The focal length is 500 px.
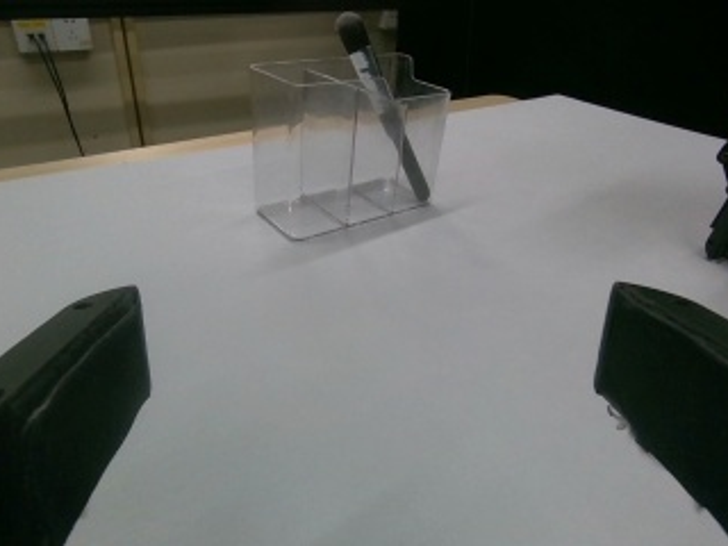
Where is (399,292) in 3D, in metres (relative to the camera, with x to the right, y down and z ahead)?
(0.019, 0.011, 0.286)

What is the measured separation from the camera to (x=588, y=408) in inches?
8.89

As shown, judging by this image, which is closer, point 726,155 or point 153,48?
point 726,155

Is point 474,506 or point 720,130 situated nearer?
point 474,506

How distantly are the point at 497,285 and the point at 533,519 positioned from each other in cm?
14.8

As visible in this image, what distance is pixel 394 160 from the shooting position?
33.9 cm

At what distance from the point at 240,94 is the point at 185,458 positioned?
157.0 centimetres

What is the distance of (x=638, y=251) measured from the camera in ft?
1.155

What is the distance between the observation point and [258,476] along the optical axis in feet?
0.592

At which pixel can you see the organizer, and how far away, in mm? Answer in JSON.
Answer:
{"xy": [319, 160], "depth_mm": 301}

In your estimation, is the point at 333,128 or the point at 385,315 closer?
the point at 385,315

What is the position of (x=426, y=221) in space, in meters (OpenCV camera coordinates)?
(0.044, -0.037, 0.364)

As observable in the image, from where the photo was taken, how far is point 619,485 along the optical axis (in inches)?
7.65

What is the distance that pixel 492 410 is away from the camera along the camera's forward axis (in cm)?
21.9

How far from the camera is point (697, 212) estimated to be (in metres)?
0.415

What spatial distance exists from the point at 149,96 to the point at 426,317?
1.415m

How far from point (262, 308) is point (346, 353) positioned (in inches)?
2.18

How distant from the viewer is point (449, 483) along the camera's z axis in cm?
18.7
